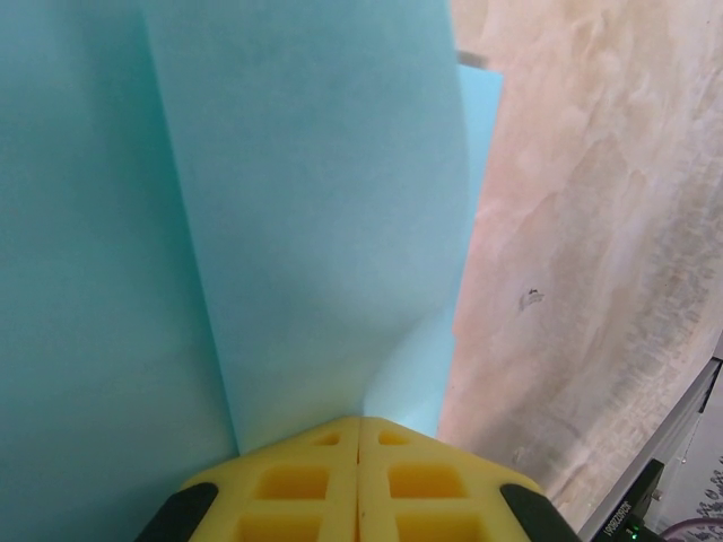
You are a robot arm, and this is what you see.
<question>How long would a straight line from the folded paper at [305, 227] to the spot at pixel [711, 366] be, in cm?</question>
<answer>63.6 cm</answer>
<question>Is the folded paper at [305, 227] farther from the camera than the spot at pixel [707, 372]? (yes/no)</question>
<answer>no</answer>
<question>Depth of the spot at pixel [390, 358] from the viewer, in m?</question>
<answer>0.089 m</answer>
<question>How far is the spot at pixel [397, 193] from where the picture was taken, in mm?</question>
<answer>76 mm</answer>
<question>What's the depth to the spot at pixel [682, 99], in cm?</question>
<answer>16.2 cm</answer>
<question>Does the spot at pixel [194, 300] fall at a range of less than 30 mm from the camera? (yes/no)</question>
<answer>no</answer>
